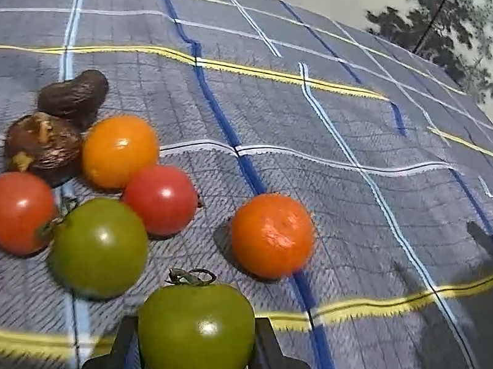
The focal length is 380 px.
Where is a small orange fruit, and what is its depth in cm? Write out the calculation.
Location: (272, 233)
Edge pixels: (272, 193), (272, 279)
Size in the image = 279 - 193 = 86 px
Real size ≈ 3.8 cm
Distance = focal length × real size / size in the image = 380 × 3.8 / 86 = 16.8 cm
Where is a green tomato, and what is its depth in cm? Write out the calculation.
Location: (99, 252)
Edge pixels: (86, 297), (113, 199)
Size in the image = √((113 - 86)² + (297 - 199)²) = 102 px
Real size ≈ 3.6 cm
Distance = focal length × real size / size in the image = 380 × 3.6 / 102 = 13.4 cm
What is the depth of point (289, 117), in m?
0.270
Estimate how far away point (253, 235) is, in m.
0.156
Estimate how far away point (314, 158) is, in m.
0.243
